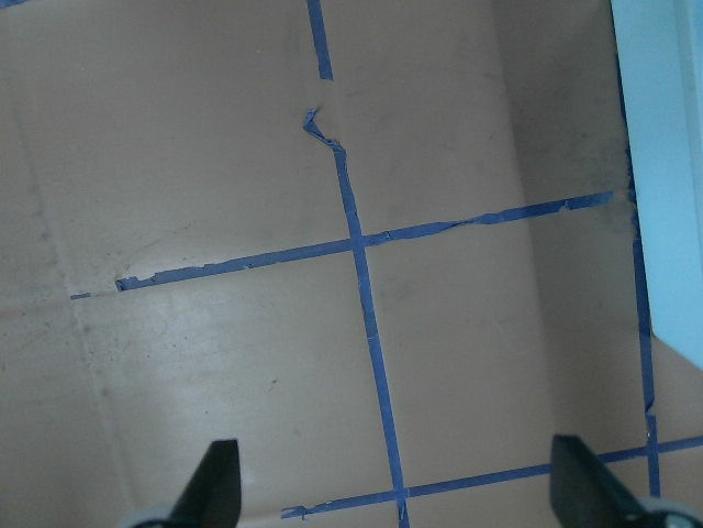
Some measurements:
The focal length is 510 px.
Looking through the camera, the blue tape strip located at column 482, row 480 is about 475 mm away.
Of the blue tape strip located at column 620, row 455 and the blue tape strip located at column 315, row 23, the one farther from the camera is the blue tape strip located at column 620, row 455.
